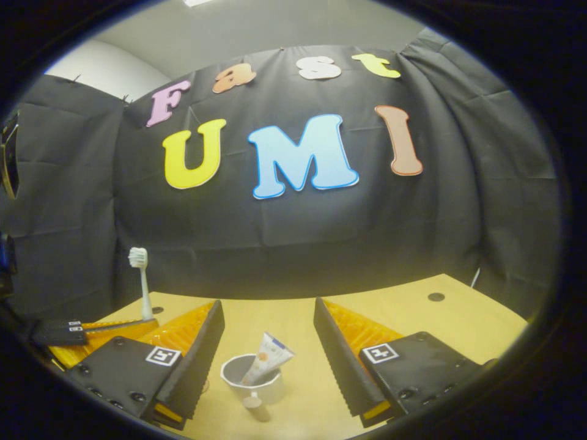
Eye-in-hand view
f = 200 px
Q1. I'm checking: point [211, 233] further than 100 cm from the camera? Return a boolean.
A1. false

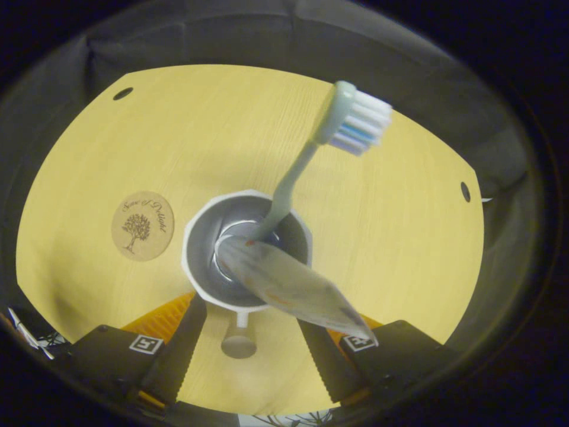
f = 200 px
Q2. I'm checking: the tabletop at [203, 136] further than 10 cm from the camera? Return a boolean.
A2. true

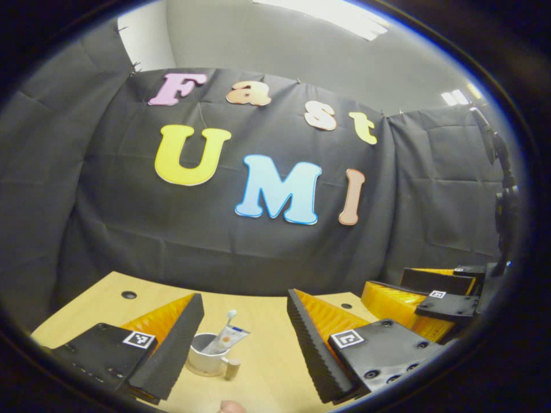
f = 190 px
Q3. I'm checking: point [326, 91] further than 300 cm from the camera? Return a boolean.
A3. false

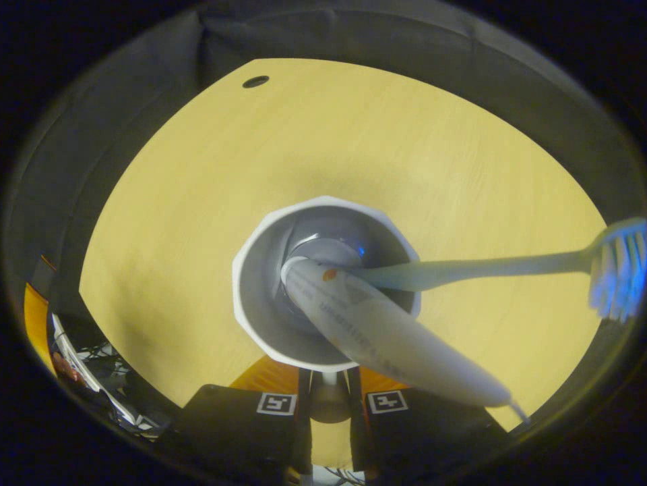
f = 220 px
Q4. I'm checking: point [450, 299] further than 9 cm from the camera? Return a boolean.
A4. true

